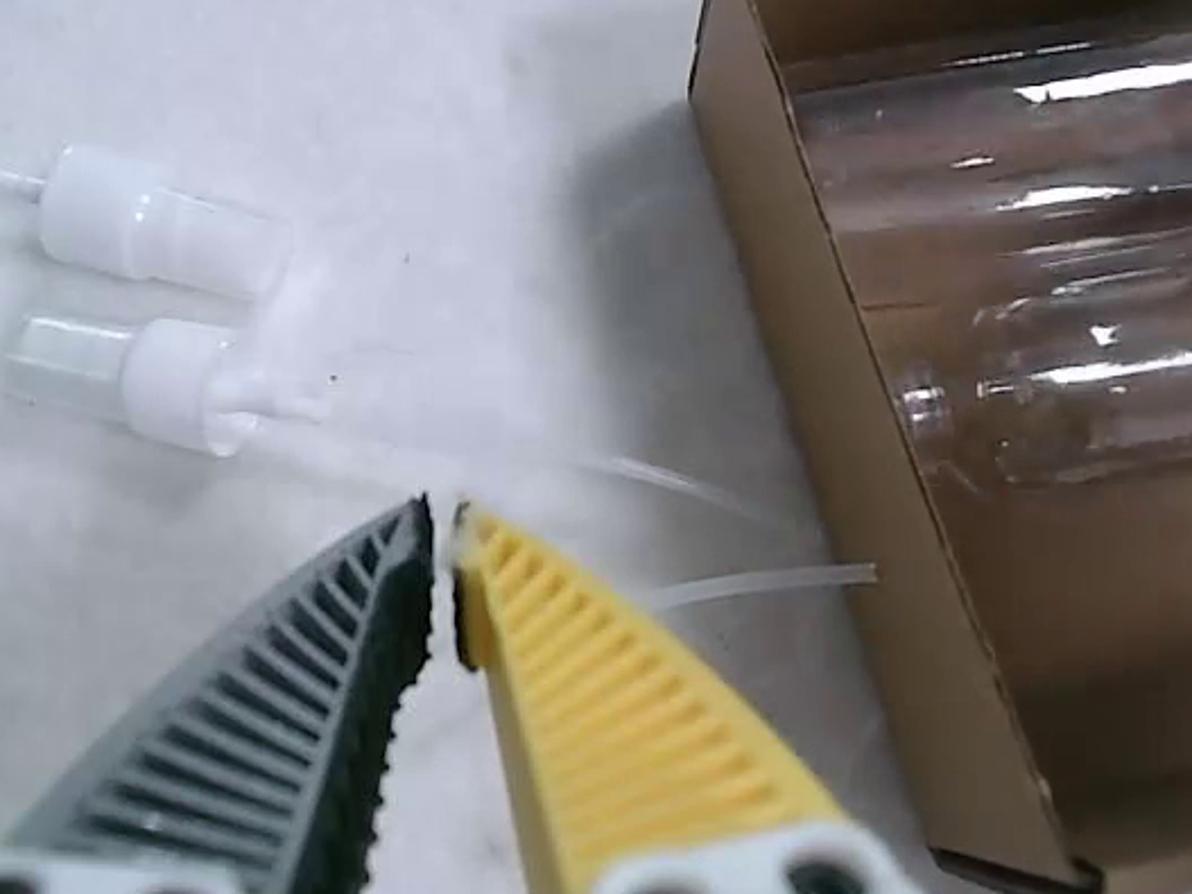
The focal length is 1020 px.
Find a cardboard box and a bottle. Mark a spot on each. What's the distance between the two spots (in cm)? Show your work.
Cardboard box: at (1052, 652), depth ≈ 19.9 cm
Bottle: at (1098, 376), depth ≈ 20.9 cm
Offset in the image plane ≈ 5.6 cm
Depth offset = 20.9 - 19.9 = 1.0 cm
Straight-line distance = sqrt(offset in the image plane^2 + depth offset^2) = sqrt(5.6^2 + 1.0^2) = 5.7 cm
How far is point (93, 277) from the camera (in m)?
0.247
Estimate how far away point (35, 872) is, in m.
0.075
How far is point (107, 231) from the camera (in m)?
0.240
